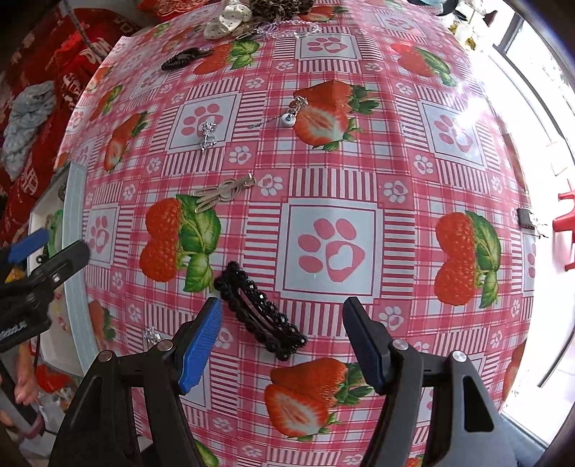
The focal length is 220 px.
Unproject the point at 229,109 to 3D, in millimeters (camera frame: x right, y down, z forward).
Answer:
(-53, -138, 190)

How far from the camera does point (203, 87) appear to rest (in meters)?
0.202

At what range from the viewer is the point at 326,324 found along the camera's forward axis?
152mm

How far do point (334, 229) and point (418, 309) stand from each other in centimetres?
9.3

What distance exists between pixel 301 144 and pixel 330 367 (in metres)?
0.181

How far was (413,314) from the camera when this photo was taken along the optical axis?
0.142 m

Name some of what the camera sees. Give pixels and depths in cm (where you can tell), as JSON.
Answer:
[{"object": "silver clip", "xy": [225, 191], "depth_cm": 17.8}, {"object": "chain", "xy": [289, 117]}, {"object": "black coil tie", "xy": [182, 59]}, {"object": "small silver charm", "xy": [207, 137], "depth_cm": 18.7}, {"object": "black beaded hair clip", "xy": [260, 310], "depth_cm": 15.2}]

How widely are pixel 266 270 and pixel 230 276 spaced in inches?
1.11

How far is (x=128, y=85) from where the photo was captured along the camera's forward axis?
24.5 centimetres

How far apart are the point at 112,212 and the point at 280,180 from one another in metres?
0.199

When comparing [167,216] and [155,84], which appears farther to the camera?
[155,84]

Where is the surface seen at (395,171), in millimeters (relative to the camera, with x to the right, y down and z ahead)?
(93, -60, 156)

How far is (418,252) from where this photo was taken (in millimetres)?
147

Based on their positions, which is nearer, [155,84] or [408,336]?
[408,336]

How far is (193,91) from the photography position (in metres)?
0.204

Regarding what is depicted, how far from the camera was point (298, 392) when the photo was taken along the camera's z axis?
14.8cm

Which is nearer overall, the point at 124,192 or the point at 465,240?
the point at 465,240

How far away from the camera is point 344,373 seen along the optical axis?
0.145 metres
